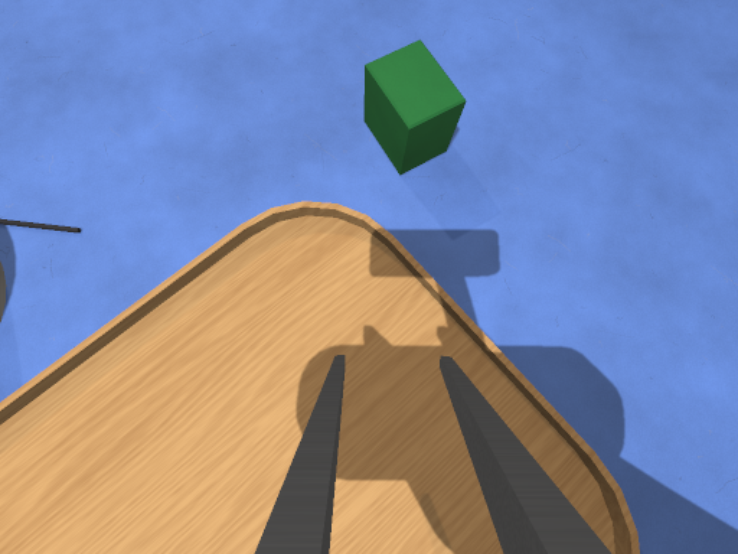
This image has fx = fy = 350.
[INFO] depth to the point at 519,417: 18.2 cm
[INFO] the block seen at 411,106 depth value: 17.7 cm
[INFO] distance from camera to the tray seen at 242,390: 18.3 cm
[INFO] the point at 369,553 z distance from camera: 16.6 cm
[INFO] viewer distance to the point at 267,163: 21.8 cm
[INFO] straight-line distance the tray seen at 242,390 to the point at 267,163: 13.4 cm
